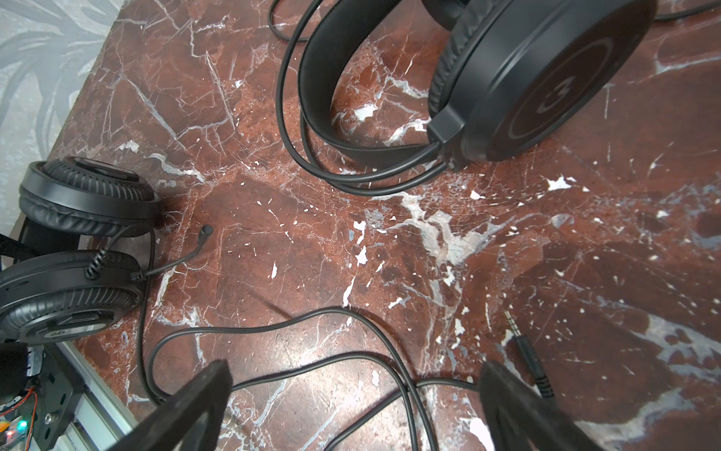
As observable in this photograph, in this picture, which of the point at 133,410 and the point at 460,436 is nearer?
the point at 460,436

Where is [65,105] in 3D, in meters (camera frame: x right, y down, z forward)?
(-0.551, -0.222, 0.489)

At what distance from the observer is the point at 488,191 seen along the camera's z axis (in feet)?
0.596

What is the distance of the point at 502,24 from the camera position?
0.365 feet

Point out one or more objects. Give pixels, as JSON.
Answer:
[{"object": "loose cable", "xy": [234, 331]}]

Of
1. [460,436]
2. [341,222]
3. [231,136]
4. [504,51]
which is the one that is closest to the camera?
[504,51]

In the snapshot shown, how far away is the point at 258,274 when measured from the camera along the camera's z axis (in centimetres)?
23.5

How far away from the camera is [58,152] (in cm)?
42.7

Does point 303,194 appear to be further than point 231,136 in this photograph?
No

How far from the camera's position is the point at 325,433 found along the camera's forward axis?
18.5cm

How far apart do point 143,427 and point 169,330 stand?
0.241m

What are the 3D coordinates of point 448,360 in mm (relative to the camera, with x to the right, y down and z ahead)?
(65, 83, 169)

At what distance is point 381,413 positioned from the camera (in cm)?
17.6

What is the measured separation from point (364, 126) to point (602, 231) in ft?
0.597

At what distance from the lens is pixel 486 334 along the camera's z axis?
16.4 cm

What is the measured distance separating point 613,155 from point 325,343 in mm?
230

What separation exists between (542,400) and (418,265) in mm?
118

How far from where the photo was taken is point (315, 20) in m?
0.279
